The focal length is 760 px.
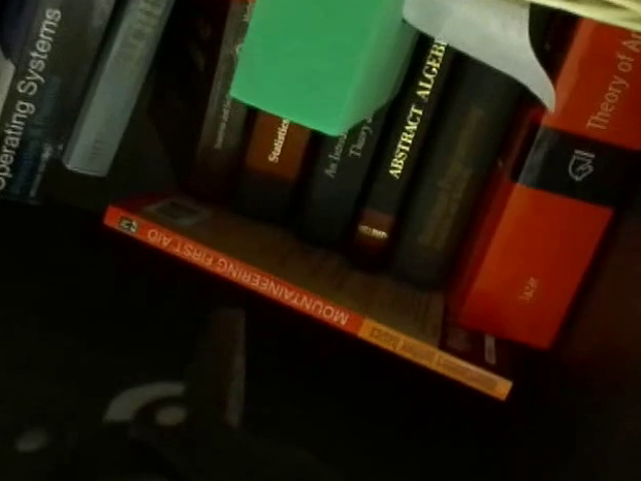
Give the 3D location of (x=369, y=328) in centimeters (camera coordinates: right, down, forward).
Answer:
(2.3, 4.2, 35.6)

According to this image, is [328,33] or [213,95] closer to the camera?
[328,33]

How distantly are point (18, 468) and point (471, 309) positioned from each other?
298mm

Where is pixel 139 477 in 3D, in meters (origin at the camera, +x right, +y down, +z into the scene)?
(-0.026, 0.034, 0.108)

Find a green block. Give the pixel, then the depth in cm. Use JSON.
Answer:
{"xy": [322, 30], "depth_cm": 22.7}

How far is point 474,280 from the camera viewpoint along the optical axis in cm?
36.9

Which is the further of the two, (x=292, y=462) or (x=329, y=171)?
(x=329, y=171)

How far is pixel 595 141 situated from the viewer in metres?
0.340

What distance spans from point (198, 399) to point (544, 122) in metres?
0.263

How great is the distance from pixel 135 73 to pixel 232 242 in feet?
0.310

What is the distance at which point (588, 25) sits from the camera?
0.321m

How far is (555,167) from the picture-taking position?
34.6cm

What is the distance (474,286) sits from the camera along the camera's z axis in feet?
1.211

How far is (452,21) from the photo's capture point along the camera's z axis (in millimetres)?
252

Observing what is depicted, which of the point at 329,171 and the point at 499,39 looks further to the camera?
the point at 329,171

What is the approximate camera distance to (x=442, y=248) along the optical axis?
0.390 metres

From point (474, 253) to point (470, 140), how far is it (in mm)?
55

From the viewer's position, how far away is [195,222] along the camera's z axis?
0.383 meters

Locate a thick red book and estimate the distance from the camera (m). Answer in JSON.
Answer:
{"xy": [549, 257], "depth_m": 0.361}

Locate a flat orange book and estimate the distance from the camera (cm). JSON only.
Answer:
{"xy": [312, 302], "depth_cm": 35.6}
